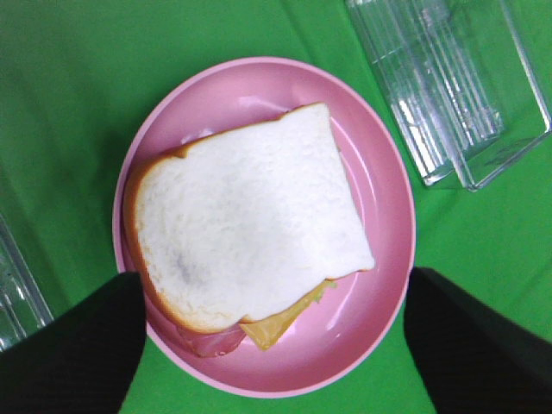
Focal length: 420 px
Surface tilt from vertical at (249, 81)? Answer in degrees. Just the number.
40

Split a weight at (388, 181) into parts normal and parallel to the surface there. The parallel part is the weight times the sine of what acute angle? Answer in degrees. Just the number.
52

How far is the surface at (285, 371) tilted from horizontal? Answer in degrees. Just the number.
50

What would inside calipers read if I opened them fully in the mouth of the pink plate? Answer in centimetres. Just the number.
20.2

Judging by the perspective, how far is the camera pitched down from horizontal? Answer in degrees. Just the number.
62

